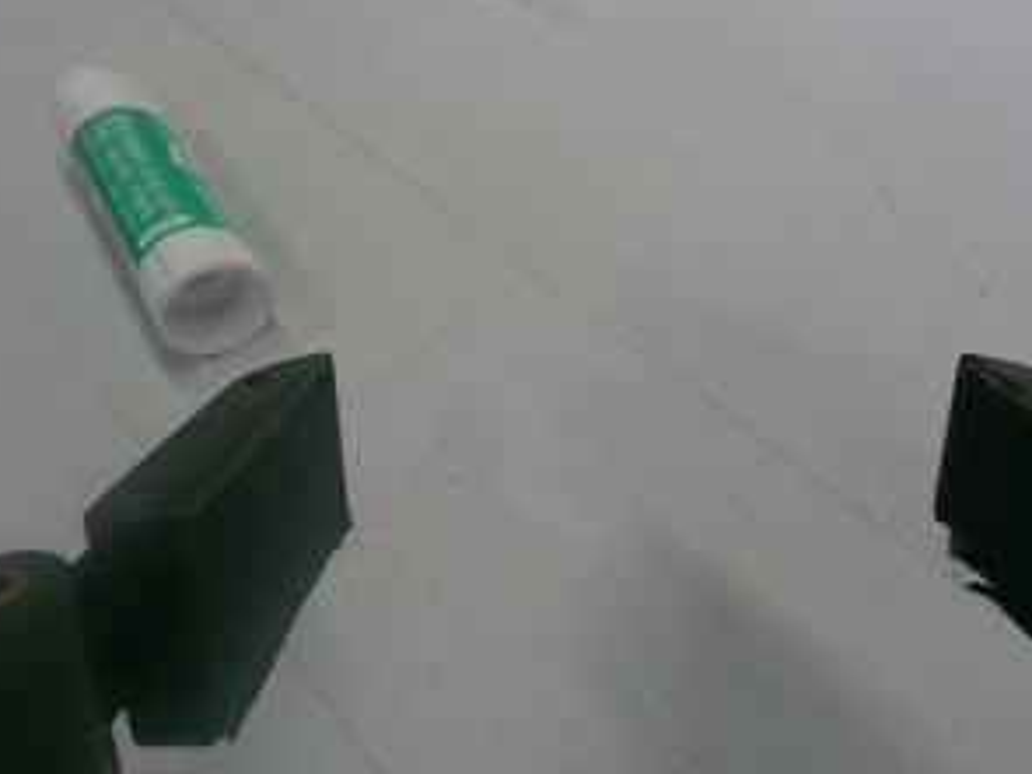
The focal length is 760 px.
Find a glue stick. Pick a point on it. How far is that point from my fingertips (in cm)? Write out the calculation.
Where the fingertips would meet: pixel (632, 397), depth ≈ 11.2 cm
Glue stick: pixel (194, 267), depth ≈ 15.7 cm
Forward = object depth − fingertip depth = 15.7 − 11.2 = 4.5 cm
Right of the fingertips ≈ -8.7 cm
Down from the fingertips ≈ -2.4 cm
Straight-line distance = √(forward² + right² + down²) = √(4.5² + (-8.7)² + (-2.4)²) = 10.1 cm
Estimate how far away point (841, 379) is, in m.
0.168
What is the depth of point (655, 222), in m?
0.200
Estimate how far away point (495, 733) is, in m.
0.125
